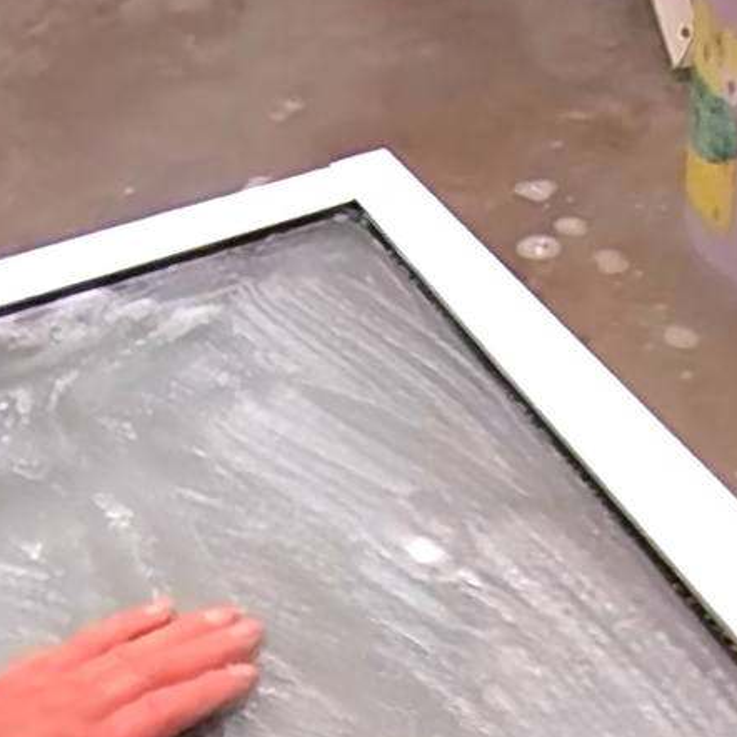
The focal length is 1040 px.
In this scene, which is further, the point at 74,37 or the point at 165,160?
the point at 74,37

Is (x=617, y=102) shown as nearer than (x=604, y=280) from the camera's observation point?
No

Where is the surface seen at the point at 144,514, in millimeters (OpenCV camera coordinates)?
(-117, 76, 555)

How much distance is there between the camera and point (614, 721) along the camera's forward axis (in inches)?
17.47

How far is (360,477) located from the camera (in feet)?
1.861

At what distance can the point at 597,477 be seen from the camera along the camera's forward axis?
21.24 inches

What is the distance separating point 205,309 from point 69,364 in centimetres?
9.4

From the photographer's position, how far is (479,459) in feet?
1.868

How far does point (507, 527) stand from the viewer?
1.744 ft

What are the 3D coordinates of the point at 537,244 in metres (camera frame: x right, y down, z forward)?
(0.123, -0.090, 0.747)

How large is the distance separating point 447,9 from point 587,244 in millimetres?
422

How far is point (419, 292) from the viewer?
0.685m

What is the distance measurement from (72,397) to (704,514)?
37.0 centimetres

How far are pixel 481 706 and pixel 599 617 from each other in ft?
0.235

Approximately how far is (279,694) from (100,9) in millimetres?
914

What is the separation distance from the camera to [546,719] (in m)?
0.448

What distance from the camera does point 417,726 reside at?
45.1 cm

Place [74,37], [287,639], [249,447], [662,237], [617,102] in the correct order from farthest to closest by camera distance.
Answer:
[74,37] → [617,102] → [662,237] → [249,447] → [287,639]

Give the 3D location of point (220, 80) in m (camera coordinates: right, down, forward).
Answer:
(-0.145, -0.284, 1.018)

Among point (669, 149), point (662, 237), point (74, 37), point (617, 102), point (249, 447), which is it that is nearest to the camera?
point (249, 447)

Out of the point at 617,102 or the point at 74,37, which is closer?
the point at 617,102

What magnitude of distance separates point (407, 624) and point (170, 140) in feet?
1.985

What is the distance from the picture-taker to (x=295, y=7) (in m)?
1.145
